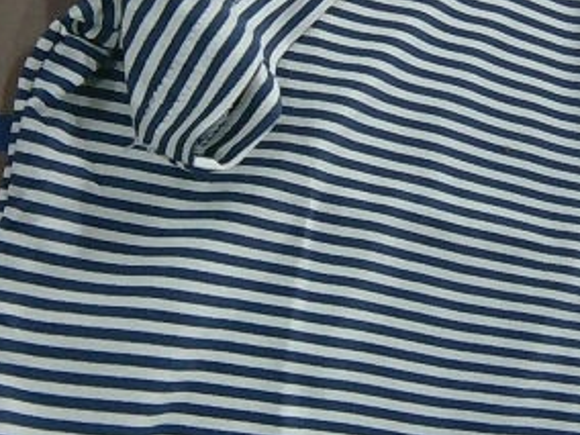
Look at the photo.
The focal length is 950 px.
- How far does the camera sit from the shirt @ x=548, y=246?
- approximately 0.327 m
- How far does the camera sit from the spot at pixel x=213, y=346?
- approximately 0.283 m
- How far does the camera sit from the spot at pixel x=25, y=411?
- approximately 0.263 m
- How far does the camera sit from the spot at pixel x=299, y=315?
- approximately 0.292 m
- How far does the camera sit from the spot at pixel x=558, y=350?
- approximately 0.325 m
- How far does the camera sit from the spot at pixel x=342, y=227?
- approximately 0.300 m
